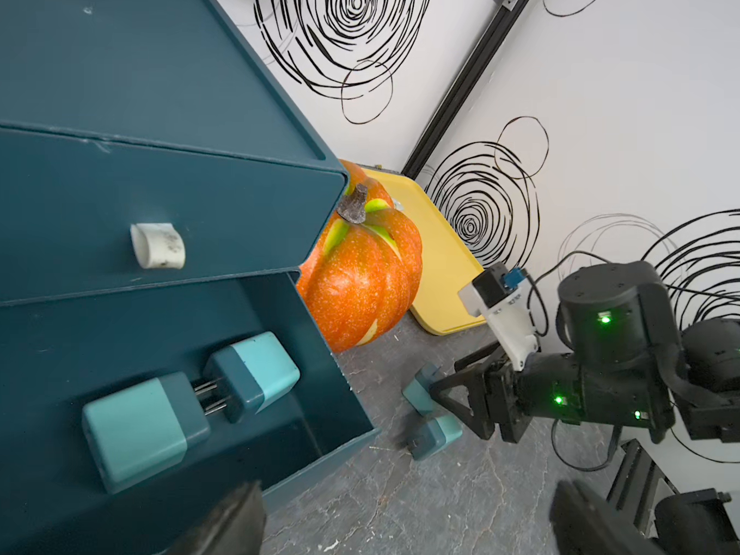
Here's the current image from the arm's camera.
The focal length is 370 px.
Distance of the surface at [257, 311] from the lens? Report lengths in centimeters. No need to be exact. Write numbers in words.
=> twenty-nine centimetres
What's the difference between how far the surface at [509, 126] is and how far the surface at [696, 438] is from the camera? Report lengths in centimeters. No need to be exact. Write numbers in words.
=> fifty-two centimetres
The surface at [278, 436] or the surface at [142, 136], which one's closer?
=> the surface at [142, 136]
Estimate the camera's range to the surface at [505, 62]. Report lengths in centimeters. No need to be exact. Write numbers in words.
=> seventy-five centimetres
In this picture, how far from the camera is the surface at [308, 435]? Report lengths in centimeters. No need to be exact. Write numbers in words.
=> twenty-six centimetres
